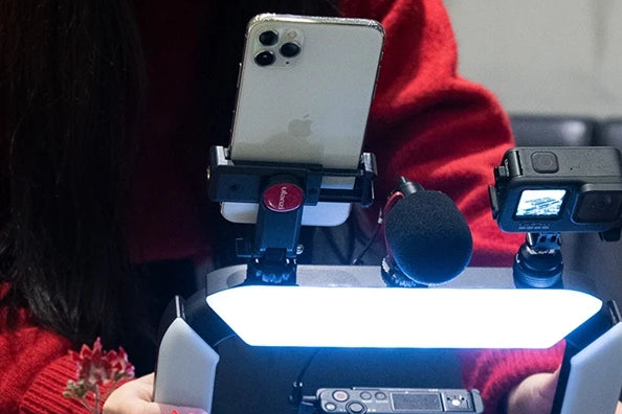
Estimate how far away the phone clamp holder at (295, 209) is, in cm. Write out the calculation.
Edges: (209, 192), (374, 192)
Real span across the line of sight: about 9.1 cm
Apparent span = 374 - 209 = 165 px
Focal length: about 2670 px
Distance from the camera = focal length * real span / apparent span = 2670 * 9.1 / 165 = 147.3 cm
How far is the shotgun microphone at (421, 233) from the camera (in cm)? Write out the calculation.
Edges: (403, 178), (403, 287)
Real span across the line of sight: about 5.9 cm
Apparent span = 287 - 178 = 109 px
Distance from the camera = focal length * real span / apparent span = 2670 * 5.9 / 109 = 144.5 cm
